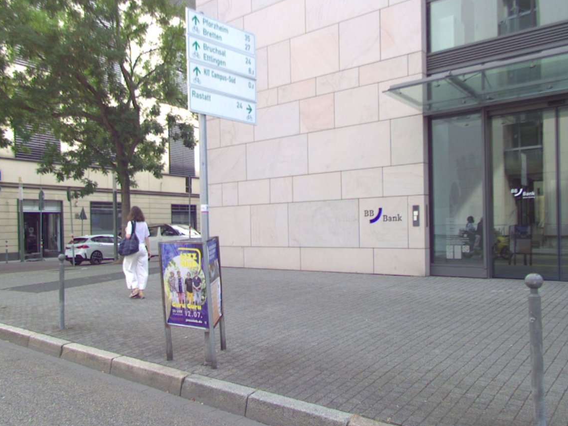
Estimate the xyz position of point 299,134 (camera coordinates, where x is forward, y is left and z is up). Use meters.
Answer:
(12.60, -0.37, 1.90)

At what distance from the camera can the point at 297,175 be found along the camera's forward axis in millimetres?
12618

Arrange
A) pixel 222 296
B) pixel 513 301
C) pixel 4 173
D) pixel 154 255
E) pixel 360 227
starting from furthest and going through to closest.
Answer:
pixel 4 173
pixel 360 227
pixel 154 255
pixel 513 301
pixel 222 296

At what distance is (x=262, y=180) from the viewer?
43.6 ft

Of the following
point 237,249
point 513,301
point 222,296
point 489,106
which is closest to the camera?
point 222,296

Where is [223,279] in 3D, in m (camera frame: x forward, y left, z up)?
(5.25, 0.65, -0.70)

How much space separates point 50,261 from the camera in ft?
91.1

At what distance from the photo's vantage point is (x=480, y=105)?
399 inches

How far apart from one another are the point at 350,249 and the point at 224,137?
16.2 ft

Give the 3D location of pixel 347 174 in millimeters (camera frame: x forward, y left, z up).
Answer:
(11823, -1456, 867)

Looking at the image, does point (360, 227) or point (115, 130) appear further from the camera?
point (115, 130)

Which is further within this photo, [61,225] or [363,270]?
[61,225]

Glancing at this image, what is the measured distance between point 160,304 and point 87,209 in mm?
25158

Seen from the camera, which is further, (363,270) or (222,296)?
(363,270)

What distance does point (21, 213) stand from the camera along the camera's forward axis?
2537 centimetres

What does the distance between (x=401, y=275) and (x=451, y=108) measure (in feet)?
11.5

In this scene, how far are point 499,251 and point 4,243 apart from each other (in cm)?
2469

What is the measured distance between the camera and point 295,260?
12666 mm

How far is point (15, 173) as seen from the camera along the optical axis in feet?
88.4

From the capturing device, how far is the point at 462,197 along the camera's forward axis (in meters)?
28.2

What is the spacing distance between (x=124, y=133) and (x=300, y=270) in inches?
341

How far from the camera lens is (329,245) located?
12.1 metres

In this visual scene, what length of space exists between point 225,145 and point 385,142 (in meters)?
4.81
